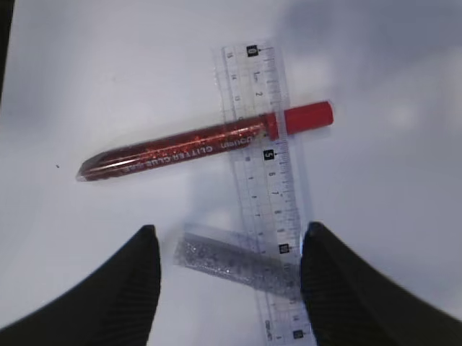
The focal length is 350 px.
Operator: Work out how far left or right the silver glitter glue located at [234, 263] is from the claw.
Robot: Taken left-right from the claw, the silver glitter glue located at [234, 263] is located 4 mm to the right.
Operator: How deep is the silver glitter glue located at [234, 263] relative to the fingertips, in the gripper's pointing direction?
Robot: Ignoring sideways offset, the silver glitter glue located at [234, 263] is ahead of the fingertips along the approach axis by 51 mm.
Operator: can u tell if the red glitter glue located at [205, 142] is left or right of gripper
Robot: The side of the gripper that the red glitter glue located at [205, 142] is on is the left.
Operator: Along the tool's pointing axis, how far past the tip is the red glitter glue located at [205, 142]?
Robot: Along the gripper's pointing direction, the red glitter glue located at [205, 142] lies ahead of the fingertips by 67 mm.
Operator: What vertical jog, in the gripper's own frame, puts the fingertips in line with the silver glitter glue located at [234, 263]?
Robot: The up/down move of the end effector in its own frame that lines it up with the silver glitter glue located at [234, 263] is 58 mm down.
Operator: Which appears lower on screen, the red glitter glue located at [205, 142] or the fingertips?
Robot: In the picture, the fingertips appear lower than the red glitter glue located at [205, 142].
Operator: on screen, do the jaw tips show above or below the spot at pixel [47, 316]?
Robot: In the picture, the jaw tips are above the spot at pixel [47, 316].
